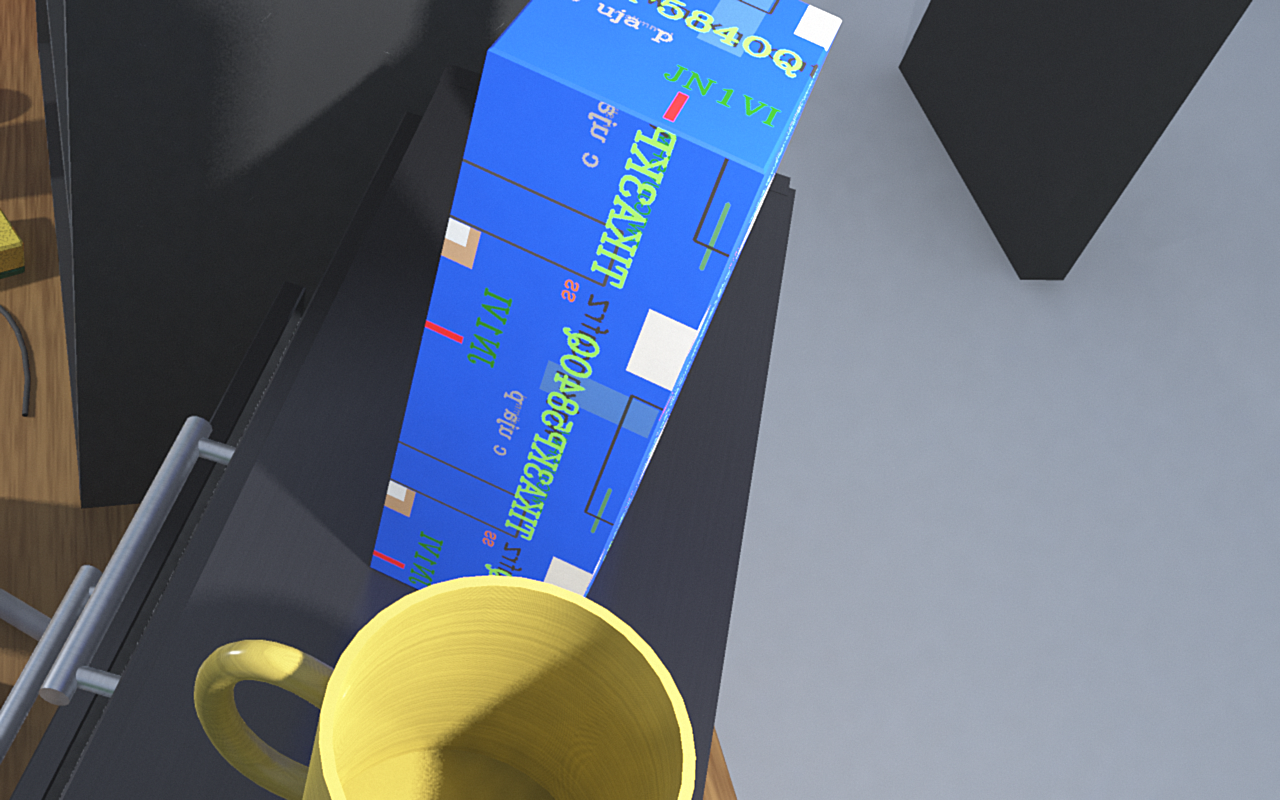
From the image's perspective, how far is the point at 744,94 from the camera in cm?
33.6

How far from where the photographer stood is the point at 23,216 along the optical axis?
1.08 metres

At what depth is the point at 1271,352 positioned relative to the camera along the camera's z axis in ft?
8.72

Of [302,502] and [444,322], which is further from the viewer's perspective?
[302,502]

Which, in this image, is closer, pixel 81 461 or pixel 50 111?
pixel 81 461

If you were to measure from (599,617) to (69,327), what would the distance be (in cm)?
75.3

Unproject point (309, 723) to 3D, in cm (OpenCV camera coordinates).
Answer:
(-10.0, 9.8, 43.0)

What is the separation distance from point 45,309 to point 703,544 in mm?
693

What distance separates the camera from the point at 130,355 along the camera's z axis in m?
0.83

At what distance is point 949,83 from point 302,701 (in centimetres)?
255.7

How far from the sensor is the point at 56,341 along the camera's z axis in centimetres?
101.1

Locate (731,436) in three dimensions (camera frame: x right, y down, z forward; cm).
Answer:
(3.6, 1.4, 55.5)

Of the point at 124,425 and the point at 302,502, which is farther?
the point at 124,425

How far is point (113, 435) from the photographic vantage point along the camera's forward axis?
88.3 cm

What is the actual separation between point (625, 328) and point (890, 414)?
6.393ft

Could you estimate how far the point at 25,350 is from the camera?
99.4cm

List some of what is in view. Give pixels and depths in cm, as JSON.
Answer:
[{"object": "box", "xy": [585, 272], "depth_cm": 35.5}]

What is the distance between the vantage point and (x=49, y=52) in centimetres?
118.5
